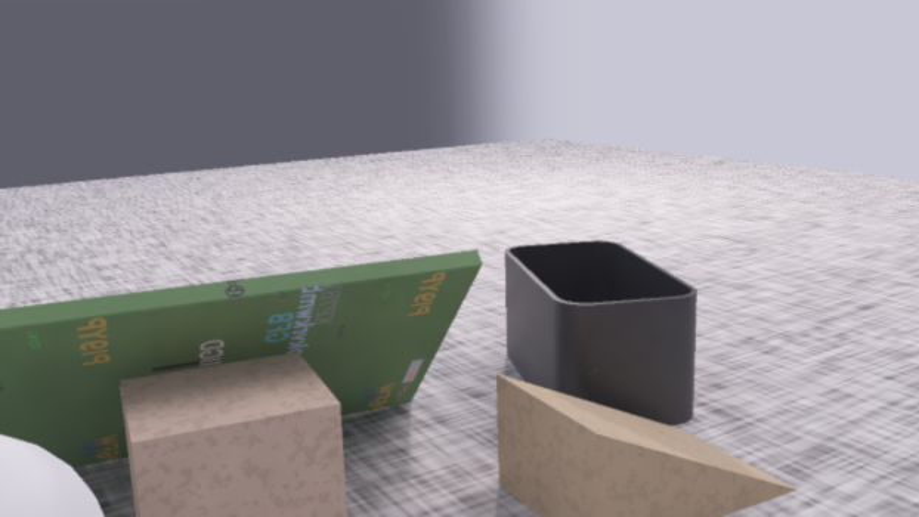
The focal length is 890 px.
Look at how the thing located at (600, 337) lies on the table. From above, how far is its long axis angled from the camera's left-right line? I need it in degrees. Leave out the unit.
80
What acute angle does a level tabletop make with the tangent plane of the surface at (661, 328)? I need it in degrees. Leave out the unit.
90
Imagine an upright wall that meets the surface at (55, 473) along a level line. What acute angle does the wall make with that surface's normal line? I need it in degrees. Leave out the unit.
50
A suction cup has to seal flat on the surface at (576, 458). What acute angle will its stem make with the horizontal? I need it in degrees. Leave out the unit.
0
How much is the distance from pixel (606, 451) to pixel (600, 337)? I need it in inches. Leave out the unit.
3.5
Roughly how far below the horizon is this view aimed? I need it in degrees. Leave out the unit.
13
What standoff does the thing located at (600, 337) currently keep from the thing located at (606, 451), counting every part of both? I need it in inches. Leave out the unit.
0.2
